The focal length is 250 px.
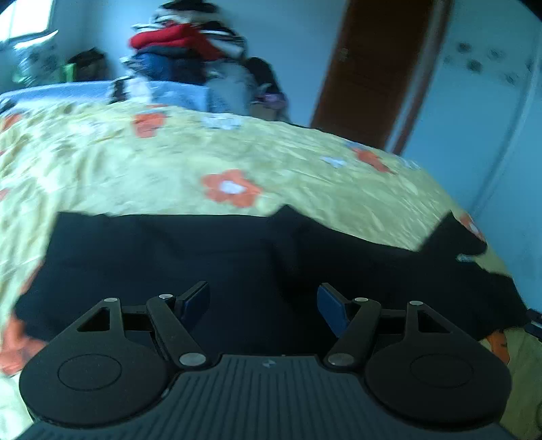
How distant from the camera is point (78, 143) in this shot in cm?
37.0

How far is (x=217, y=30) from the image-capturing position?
4.743 ft

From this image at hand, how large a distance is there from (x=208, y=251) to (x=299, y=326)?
112 mm

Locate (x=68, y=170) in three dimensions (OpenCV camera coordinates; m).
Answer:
(-0.320, -0.093, 0.302)

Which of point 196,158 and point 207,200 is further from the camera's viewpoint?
point 196,158

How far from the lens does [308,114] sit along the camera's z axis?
222.6 centimetres

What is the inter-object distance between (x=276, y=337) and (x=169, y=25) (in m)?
2.041

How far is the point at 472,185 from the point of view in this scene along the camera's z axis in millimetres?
777

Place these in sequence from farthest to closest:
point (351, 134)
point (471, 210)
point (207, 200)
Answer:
point (351, 134), point (471, 210), point (207, 200)

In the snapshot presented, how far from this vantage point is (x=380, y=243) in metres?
0.350

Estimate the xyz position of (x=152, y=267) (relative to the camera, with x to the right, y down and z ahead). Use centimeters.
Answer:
(-10.7, 3.6, 21.5)

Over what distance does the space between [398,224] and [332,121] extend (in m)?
2.096

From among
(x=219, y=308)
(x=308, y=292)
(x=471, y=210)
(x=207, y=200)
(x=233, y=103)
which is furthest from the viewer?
(x=233, y=103)

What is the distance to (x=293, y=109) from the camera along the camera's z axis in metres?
2.199

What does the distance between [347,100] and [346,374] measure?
2454 millimetres

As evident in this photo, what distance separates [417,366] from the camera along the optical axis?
0.052 meters

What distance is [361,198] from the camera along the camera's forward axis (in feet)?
1.435

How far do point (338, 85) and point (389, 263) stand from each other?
2196 millimetres

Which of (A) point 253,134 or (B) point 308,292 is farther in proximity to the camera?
(A) point 253,134

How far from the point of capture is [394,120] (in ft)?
7.021

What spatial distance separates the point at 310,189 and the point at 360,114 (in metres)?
2.155

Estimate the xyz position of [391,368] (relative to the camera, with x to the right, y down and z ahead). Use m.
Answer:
(0.032, 0.036, 0.053)
